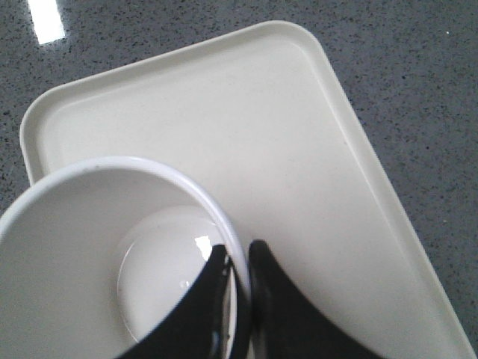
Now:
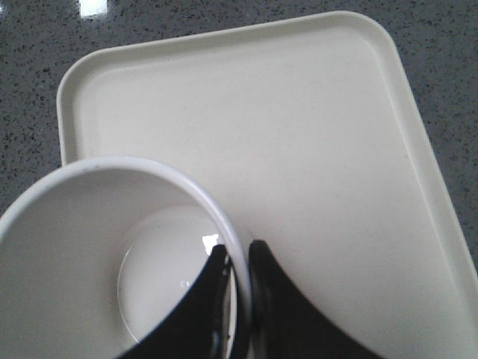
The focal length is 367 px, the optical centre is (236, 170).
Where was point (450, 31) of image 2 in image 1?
[370, 25]
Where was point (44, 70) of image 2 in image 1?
[4, 113]
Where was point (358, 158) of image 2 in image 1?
[303, 150]
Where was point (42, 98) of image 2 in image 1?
[6, 139]
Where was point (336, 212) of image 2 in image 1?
[290, 201]
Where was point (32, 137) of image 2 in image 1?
[3, 178]
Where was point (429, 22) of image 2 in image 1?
[351, 19]
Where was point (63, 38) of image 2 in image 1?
[18, 81]
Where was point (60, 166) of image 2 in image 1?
hidden
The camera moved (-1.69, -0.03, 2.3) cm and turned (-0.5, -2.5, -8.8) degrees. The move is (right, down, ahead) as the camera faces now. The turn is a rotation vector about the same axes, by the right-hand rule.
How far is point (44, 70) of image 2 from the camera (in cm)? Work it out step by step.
Same point in image 1: (4, 113)
Lens distortion: small
With the camera's turn undone = (4, 113) rotated by (0.5, 2.5, 8.8) degrees = (37, 78)
Parallax in y = 78 - 70 = 8 px, too small to triangulate
Depth: about 24.8 cm
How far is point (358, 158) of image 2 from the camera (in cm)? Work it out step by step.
Same point in image 1: (303, 150)
Lens distortion: small
With the camera's turn undone = (303, 150) rotated by (0.5, 2.5, 8.8) degrees = (322, 158)
Parallax in x = 322 - 358 = -36 px
Pixels from centre = 322 - 236 = 86 px
Depth = (focal length * move right - pixels from centre * move ahead) / parallax = (367 * (-1.69) - 86 * 2.3) / (-36) = (-620.23 - 197.8) / (-36) = -818.03 / (-36) = 22.7 cm
